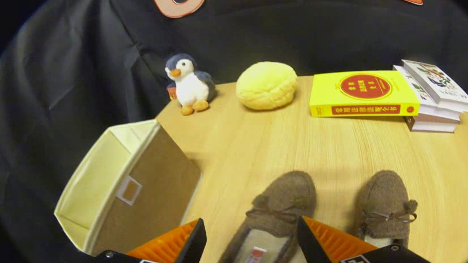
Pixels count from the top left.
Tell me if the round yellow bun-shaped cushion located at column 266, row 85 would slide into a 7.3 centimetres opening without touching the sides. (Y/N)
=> N
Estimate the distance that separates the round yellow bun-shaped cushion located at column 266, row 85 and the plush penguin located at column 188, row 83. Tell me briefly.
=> Best guess: 27.1 centimetres.
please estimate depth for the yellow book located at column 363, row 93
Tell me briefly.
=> About 35.2 centimetres from the camera.
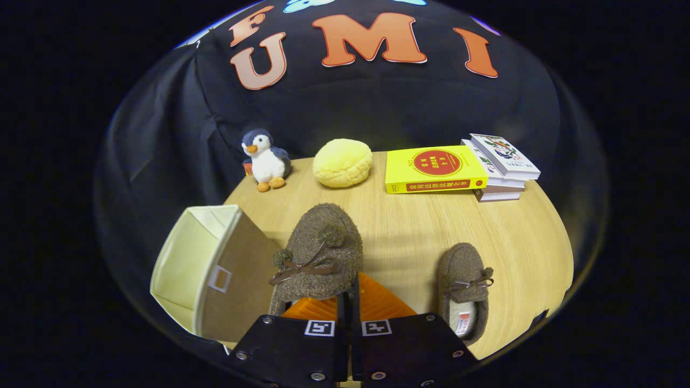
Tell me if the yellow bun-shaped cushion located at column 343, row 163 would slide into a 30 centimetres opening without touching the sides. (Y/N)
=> Y
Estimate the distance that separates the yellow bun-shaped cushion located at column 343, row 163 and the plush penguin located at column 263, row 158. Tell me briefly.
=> Best guess: 27.4 centimetres.
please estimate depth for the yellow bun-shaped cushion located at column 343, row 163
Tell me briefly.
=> About 43.3 centimetres from the camera.
